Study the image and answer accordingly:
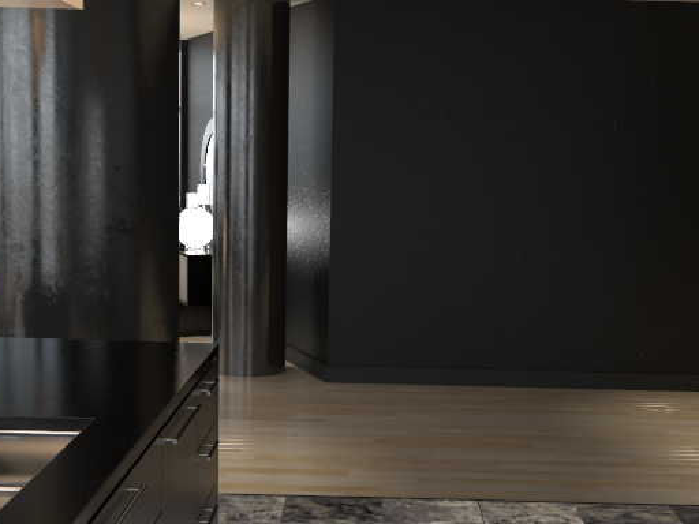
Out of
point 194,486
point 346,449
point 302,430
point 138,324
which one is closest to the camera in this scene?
point 194,486

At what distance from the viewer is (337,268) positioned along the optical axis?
858cm

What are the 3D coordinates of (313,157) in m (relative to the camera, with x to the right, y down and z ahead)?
(-0.26, -0.76, 8.87)

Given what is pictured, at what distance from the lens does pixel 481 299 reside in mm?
8569

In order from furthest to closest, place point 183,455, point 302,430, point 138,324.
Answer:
point 302,430 > point 138,324 > point 183,455

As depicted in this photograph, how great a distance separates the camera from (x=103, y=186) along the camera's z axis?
4789mm

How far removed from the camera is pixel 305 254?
907 cm

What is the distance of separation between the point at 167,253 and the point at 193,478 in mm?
1952

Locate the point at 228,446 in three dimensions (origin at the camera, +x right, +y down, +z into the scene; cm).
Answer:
(-68, 104, 674)

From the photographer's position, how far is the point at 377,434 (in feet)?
23.3

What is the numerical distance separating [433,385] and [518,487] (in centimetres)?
262

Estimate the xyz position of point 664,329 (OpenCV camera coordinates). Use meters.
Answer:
(2.25, 0.48, 8.56)

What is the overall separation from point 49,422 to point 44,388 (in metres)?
0.33

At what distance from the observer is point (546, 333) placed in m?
8.58

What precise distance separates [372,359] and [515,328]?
1051 millimetres

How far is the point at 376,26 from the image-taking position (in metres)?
8.41

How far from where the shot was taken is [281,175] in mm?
8792

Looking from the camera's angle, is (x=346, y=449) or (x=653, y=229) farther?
(x=653, y=229)

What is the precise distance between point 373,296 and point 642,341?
1.95 metres

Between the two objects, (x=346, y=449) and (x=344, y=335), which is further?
(x=344, y=335)

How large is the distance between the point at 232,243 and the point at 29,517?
6.77 meters

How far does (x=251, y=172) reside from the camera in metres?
8.65
